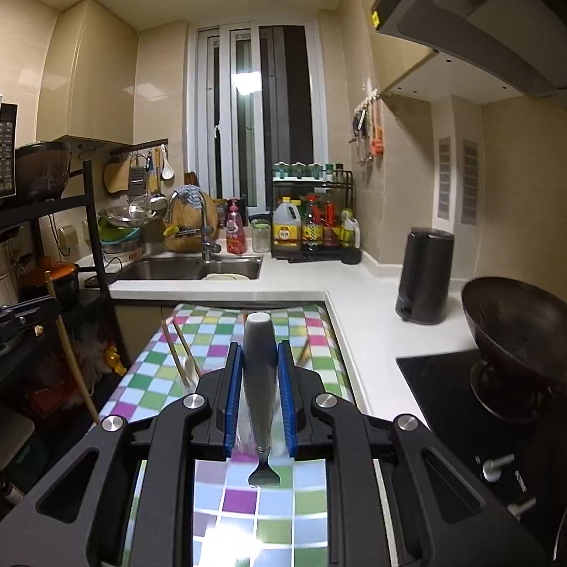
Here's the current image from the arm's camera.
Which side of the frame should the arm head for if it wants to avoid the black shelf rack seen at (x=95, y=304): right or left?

right

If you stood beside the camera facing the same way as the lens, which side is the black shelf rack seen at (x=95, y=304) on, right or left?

left

